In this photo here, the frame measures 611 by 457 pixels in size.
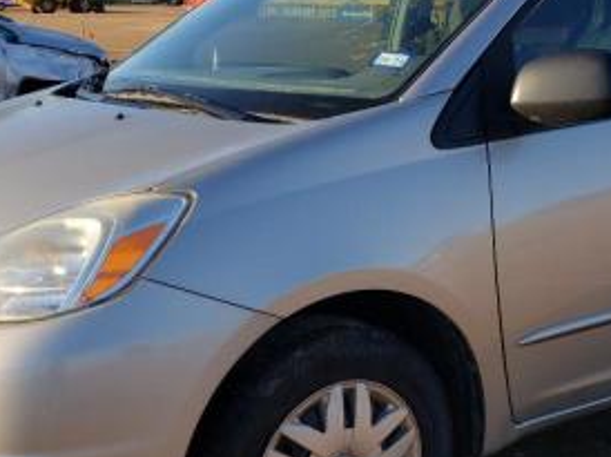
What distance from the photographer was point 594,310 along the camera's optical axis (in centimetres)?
320

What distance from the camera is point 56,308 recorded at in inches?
97.9

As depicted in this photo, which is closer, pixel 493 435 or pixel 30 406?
pixel 30 406

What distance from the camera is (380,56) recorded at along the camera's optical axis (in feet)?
10.6

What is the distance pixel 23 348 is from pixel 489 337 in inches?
48.7

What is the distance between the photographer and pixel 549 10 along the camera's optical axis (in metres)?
3.22

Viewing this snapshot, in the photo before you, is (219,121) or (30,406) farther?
(219,121)

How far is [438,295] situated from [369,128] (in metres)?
0.47

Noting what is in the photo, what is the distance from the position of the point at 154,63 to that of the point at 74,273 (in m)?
1.50

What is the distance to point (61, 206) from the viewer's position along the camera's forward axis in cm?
272

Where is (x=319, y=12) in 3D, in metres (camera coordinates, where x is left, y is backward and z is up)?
(-0.05, -3.72, 0.71)

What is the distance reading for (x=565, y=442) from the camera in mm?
3908

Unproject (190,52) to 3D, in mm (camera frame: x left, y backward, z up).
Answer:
(381, -3845, 591)

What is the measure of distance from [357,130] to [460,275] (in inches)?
18.2

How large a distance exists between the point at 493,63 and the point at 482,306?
674 mm

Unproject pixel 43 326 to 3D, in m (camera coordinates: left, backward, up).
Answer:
(0.56, -2.46, -0.21)

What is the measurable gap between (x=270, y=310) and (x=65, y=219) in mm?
513

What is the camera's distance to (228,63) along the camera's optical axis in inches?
143

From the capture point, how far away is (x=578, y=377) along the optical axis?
10.7ft

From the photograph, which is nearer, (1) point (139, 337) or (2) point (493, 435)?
(1) point (139, 337)

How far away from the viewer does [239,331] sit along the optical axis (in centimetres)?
257
